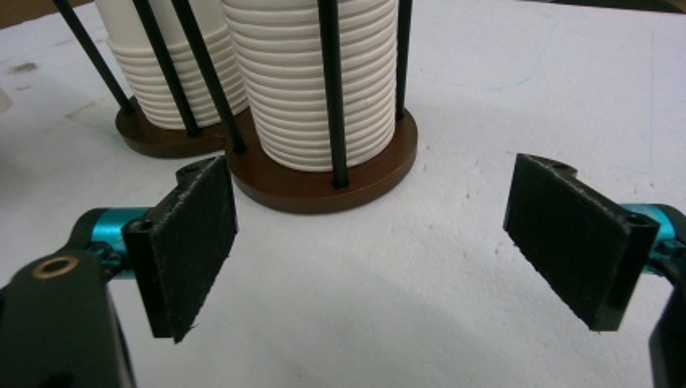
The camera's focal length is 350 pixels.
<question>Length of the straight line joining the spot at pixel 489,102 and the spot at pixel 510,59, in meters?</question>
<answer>0.070 m.</answer>
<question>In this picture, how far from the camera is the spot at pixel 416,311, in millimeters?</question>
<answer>128 mm.</answer>
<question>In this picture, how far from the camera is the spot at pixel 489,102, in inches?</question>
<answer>9.1 in.</answer>
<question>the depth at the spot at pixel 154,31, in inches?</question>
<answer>6.6 in.</answer>
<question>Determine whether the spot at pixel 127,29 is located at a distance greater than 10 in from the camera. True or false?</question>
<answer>False.</answer>
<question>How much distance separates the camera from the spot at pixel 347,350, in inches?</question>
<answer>4.7 in.</answer>
